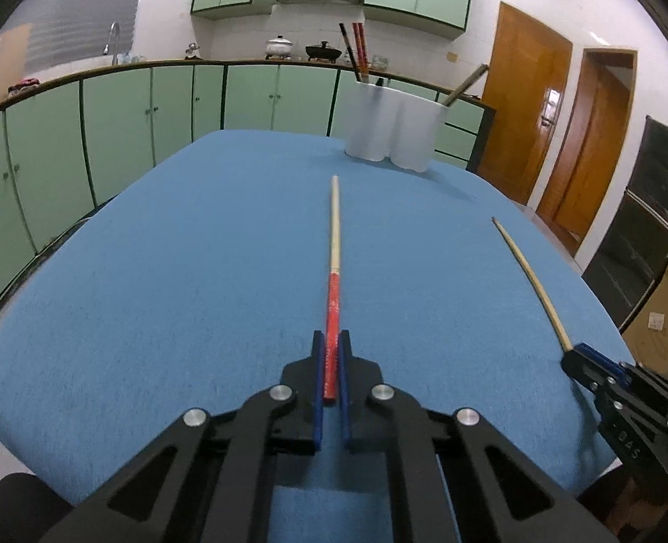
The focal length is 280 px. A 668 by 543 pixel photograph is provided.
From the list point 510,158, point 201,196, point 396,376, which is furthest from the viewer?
point 510,158

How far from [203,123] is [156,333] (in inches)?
86.11

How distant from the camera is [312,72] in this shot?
165.7 cm

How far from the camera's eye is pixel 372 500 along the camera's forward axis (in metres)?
0.076

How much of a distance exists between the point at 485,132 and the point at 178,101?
7.228ft

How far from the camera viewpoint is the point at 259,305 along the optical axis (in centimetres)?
14.5

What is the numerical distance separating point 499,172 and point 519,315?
2.821 m

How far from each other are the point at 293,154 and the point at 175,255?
26.8 centimetres

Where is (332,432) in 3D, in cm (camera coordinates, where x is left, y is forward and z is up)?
(0.0, 9.8, -6.5)

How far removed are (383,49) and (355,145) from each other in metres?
2.317

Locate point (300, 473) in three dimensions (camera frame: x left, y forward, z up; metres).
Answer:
(0.012, 0.082, -0.075)

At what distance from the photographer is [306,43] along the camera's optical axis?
186.5cm

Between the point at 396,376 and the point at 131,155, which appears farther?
the point at 131,155

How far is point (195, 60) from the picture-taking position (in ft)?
4.259

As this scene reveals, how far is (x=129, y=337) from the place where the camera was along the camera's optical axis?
0.109m

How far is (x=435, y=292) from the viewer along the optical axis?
17.9 cm

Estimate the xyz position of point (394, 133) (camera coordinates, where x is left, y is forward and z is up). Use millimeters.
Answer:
(-96, 391, 218)

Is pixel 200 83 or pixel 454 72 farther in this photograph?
pixel 454 72

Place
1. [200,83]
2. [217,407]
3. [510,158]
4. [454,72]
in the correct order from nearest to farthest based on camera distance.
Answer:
[217,407] < [200,83] < [454,72] < [510,158]

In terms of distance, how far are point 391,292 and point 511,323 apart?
0.096 metres

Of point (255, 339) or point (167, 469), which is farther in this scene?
point (255, 339)

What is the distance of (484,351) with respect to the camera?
14.3 cm

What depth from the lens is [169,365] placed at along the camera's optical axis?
0.105 m
